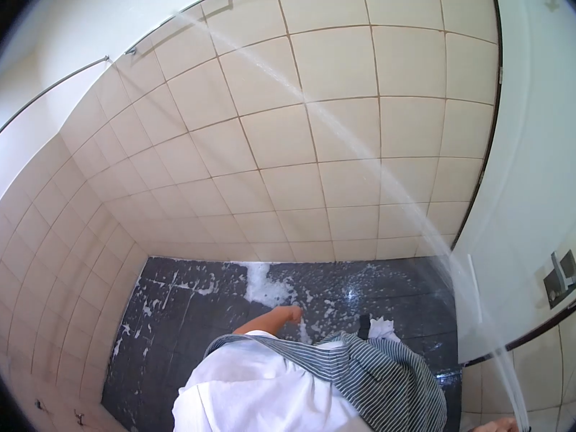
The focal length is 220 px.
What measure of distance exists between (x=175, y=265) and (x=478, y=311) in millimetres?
2610

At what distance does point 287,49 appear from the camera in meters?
0.675

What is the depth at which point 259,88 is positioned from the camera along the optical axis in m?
0.814

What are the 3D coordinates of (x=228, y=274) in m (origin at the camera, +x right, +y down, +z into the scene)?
(-0.517, 0.501, 1.819)

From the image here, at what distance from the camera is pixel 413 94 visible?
69.8cm

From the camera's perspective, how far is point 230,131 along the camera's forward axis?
999mm

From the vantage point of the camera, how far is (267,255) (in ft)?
5.750

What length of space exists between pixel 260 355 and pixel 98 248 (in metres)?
2.433

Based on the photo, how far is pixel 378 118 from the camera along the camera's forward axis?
2.709 ft

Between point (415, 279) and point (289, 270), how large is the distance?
0.977 m

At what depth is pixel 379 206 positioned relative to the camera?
3.912 feet

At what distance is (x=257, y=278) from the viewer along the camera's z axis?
1713 mm

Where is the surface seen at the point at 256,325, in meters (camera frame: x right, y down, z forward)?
(-0.070, 0.233, 0.432)

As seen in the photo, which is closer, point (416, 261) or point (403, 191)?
point (403, 191)

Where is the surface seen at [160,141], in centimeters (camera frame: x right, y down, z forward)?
(-76.1, -44.0, 110.4)

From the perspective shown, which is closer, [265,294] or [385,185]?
[385,185]

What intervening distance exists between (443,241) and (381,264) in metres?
0.514

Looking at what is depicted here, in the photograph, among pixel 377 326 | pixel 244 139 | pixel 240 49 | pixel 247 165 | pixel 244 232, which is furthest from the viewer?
pixel 244 232

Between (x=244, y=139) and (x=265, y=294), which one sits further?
(x=265, y=294)

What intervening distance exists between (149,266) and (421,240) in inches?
110.25

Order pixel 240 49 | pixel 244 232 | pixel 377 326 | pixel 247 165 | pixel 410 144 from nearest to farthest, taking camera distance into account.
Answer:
1. pixel 377 326
2. pixel 240 49
3. pixel 410 144
4. pixel 247 165
5. pixel 244 232

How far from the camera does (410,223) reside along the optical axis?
1.234 m

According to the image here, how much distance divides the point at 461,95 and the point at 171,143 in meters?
1.495
